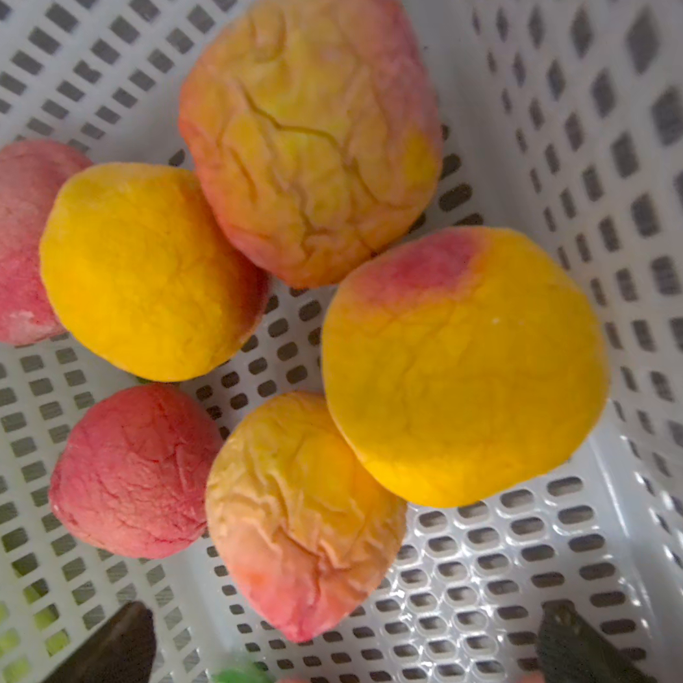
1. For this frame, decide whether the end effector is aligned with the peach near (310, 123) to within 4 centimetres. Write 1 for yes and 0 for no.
0
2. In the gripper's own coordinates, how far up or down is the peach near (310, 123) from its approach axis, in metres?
Move the gripper 0.091 metres up.
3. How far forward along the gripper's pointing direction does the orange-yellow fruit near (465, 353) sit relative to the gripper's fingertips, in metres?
0.017 metres along the approach axis.
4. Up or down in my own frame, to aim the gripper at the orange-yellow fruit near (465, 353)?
You'd move up.
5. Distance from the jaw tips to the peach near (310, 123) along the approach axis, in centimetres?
Looks like 3.9 centimetres.
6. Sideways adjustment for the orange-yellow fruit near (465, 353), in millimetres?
Estimate: 21 millimetres to the right.
